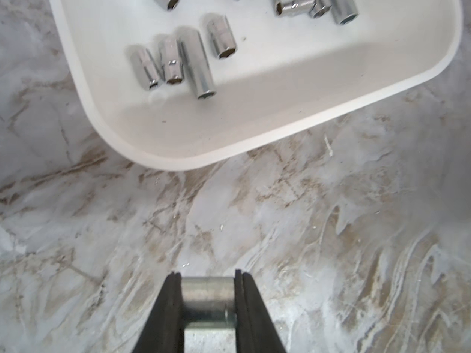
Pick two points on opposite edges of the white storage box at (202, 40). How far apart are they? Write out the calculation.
Physical size: about 23.3 cm
Endpoints: (61, 40), (459, 40)
Apparent size = 459 - 61 = 398 px
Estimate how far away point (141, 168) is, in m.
0.188
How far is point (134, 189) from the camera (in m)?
0.185
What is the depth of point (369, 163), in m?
0.213
